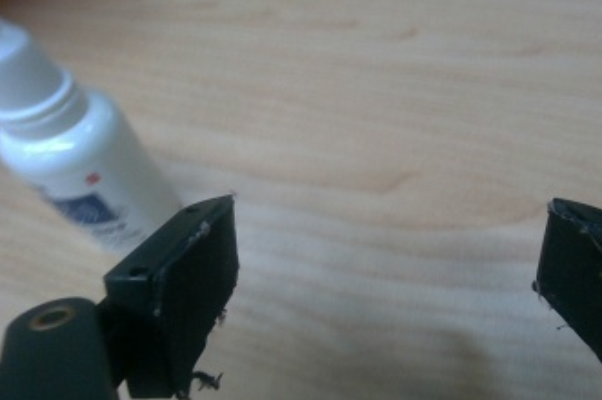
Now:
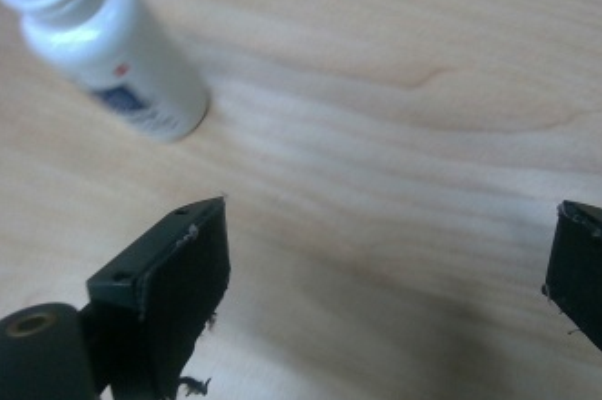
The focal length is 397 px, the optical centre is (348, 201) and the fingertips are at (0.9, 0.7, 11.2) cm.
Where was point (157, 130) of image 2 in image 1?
[124, 242]
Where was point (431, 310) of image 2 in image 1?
out of view
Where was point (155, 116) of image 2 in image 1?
[123, 228]
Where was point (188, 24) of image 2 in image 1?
[165, 147]
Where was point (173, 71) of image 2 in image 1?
[146, 183]
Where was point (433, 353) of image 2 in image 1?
out of view
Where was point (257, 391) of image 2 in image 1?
out of view
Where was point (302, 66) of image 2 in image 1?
[276, 178]
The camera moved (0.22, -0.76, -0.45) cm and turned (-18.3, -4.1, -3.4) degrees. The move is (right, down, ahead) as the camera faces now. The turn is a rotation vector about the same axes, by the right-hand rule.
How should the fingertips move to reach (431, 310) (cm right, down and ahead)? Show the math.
In image 1: out of view, so can't triangulate
Depth by eye ≈ 12.4 cm
Right of the camera = (x - centre x) × depth / focal length = (431 - 348) × 12.4 / 397 = 2.6 cm
Down from the camera = (y - centre y) × depth / focal length = (310 - 201) × 12.4 / 397 = 3.4 cm
Offset = (right, down, depth) - fingertips = (2.6, 3.4, 12.4) - (0.9, 0.7, 11.2) = (1.7, 2.7, 1.2) cm
If I closed now, would that point be between the fingertips? no
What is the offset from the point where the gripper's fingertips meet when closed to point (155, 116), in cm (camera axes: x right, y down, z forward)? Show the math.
In image 1: (123, 228)
Lens distortion: small
Corrected for the turn = (123, 228) rotated by (18.3, 4.1, 3.4) degrees = (155, 88)
Disparity in y = 88 - 116 = -28 px
Pixels from centre = 88 - 201 = -113 px
Depth = (focal length × move down - pixels from centre × move ahead) / disparity = (397 × (-0.76) - (-113) × (-0.45)) / (-28) = (-301.72 - 50.85) / (-28) = -352.57 / (-28) = 12.6 cm
Right of the camera = (x - centre x) × depth / focal length = (155 - 348) × 12.6 / 397 = -6.1 cm
Down from the camera = (y - centre y) × depth / focal length = (116 - 201) × 12.6 / 397 = -2.7 cm
Offset = (right, down, depth) - fingertips = (-6.1, -2.7, 12.6) - (0.9, 0.7, 11.2) = (-7.0, -3.4, 1.4) cm
If I closed now, would that point be between the fingertips? no
